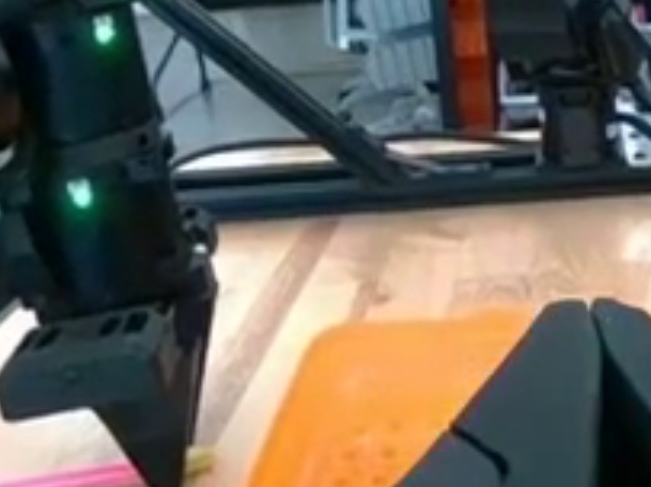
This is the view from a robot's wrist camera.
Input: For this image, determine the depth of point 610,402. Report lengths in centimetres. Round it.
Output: 8 cm.
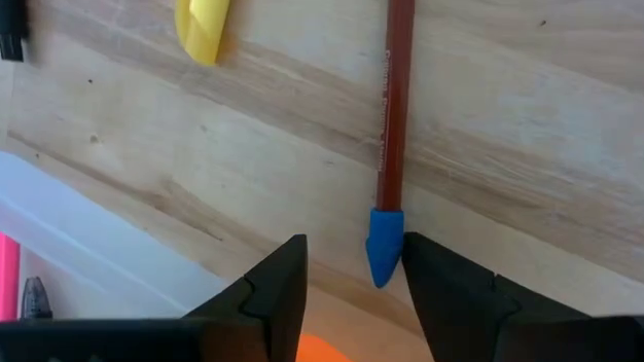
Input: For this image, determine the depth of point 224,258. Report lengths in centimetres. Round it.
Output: 11 cm.
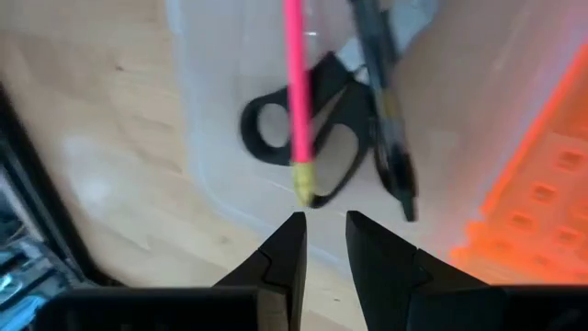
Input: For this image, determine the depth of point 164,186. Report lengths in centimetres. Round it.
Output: 25 cm.
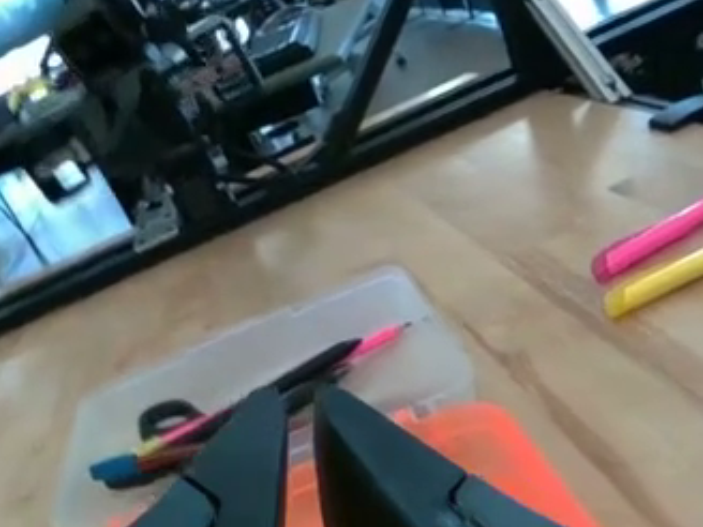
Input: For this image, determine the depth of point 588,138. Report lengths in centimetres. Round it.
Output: 59 cm.
